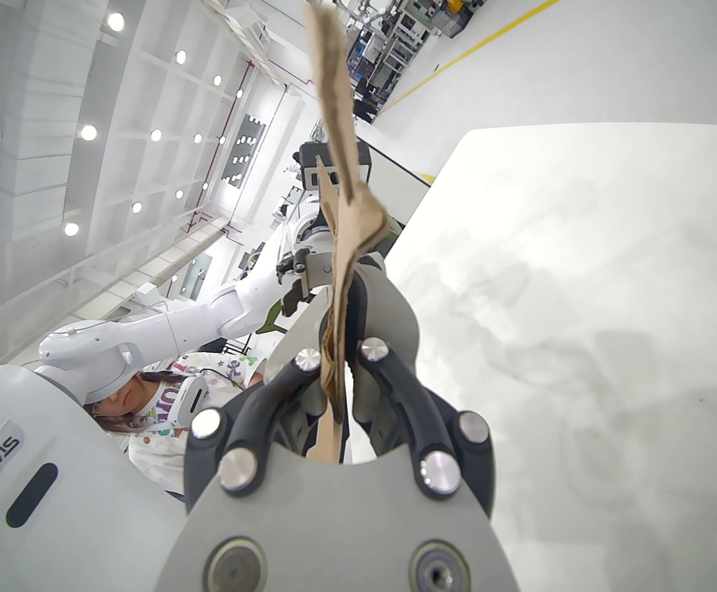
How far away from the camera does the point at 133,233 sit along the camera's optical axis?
497.7cm

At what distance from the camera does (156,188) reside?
4929mm

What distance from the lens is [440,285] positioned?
44.2 centimetres

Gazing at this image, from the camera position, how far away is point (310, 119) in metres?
5.312

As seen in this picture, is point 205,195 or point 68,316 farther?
point 205,195

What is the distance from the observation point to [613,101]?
876 mm

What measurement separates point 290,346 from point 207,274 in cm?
650.9

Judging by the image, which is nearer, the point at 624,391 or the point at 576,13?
the point at 624,391

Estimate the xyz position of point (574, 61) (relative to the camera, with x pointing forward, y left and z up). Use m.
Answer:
(1.088, -1.025, 1.098)

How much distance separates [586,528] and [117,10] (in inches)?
218.62

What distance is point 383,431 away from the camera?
3.25 inches

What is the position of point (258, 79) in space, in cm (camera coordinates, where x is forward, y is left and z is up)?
(528.6, 217.0, 471.6)

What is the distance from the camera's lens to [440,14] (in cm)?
248.1

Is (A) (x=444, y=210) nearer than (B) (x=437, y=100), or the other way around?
(A) (x=444, y=210)

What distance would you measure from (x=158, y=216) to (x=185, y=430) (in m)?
6.289

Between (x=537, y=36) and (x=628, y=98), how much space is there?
3.332 ft

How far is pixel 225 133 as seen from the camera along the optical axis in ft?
18.494
